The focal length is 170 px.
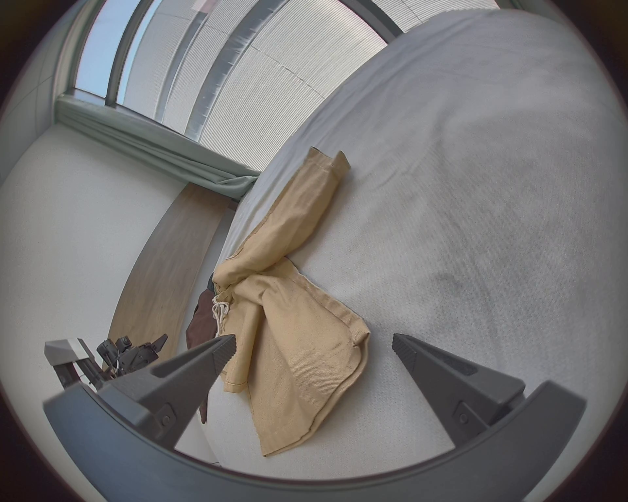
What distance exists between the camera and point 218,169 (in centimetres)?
107.9

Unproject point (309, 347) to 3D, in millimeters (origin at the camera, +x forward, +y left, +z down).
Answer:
(126, 3, 79)

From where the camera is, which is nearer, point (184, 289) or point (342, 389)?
point (342, 389)

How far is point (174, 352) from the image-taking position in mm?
645

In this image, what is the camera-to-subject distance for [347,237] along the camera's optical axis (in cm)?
16.7

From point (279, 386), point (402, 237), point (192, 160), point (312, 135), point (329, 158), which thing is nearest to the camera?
point (402, 237)

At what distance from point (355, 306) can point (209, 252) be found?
119.5 cm

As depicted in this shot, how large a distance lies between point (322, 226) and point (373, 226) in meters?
0.08

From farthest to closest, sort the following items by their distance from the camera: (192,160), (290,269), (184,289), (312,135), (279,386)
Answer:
1. (192,160)
2. (184,289)
3. (312,135)
4. (290,269)
5. (279,386)

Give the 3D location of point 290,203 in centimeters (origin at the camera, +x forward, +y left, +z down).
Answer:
(33.0, 4.7, -9.6)

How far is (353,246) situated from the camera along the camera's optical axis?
156mm

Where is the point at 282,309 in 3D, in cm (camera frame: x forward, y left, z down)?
(18.1, 3.5, 6.4)

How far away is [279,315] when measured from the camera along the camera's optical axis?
6.80 inches

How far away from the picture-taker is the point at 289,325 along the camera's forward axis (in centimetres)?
15.6

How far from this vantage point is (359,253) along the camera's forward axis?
0.484 feet

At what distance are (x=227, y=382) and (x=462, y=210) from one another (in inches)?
12.45

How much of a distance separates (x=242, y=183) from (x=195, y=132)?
0.55 meters

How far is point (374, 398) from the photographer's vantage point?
8.5cm

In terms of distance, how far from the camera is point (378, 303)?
0.374 ft

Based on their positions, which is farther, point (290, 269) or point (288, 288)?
point (290, 269)

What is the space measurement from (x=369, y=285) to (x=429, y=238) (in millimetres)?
55

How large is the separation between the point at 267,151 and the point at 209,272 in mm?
931

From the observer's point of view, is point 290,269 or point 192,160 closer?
point 290,269
